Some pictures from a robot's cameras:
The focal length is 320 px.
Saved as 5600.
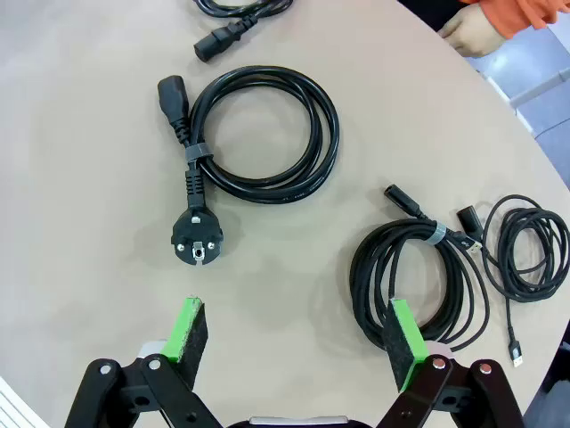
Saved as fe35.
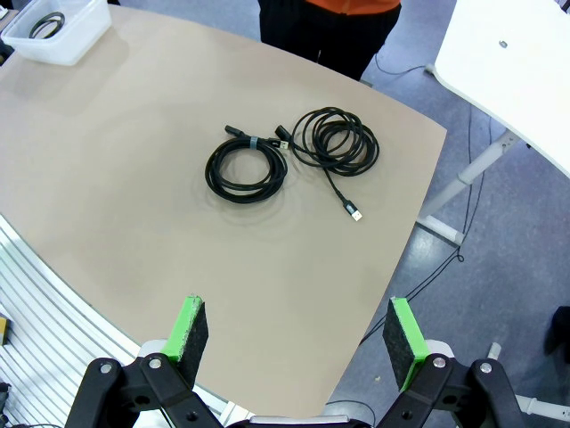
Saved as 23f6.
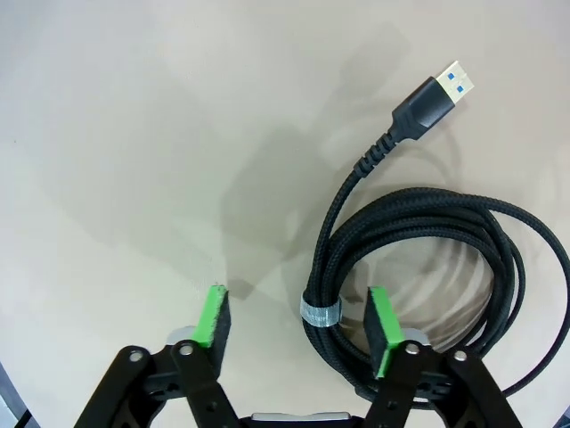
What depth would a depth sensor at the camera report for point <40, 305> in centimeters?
It's about 18.0 cm away.
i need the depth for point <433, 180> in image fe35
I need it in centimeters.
Depth: 151.2 cm.
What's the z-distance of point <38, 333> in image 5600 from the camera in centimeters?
Around 21.1 cm.
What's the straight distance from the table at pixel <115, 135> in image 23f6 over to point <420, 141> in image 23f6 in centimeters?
The distance is about 14.5 cm.
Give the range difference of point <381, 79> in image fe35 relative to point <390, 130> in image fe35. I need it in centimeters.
Point <381, 79> in image fe35 is 114.2 cm farther back.
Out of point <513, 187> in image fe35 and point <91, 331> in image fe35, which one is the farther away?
Point <513, 187> in image fe35.
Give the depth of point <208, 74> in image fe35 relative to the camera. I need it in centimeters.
58.5 cm or so.
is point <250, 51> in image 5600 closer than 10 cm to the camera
Nope
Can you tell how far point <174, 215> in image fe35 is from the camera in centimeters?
About 49.8 cm.
